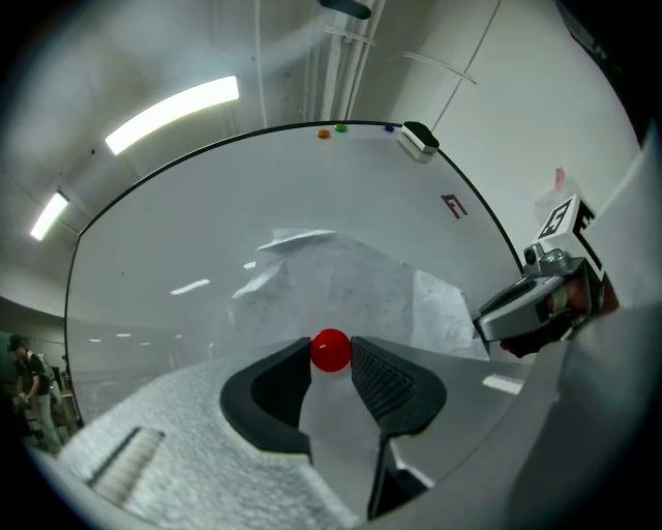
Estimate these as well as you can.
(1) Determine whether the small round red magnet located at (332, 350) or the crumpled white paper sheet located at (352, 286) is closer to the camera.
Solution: small round red magnet
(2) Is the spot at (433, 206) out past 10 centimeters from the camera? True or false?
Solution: True.
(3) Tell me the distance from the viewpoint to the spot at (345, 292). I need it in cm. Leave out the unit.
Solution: 17.7
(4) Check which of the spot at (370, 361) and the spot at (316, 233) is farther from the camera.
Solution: spot at (316, 233)
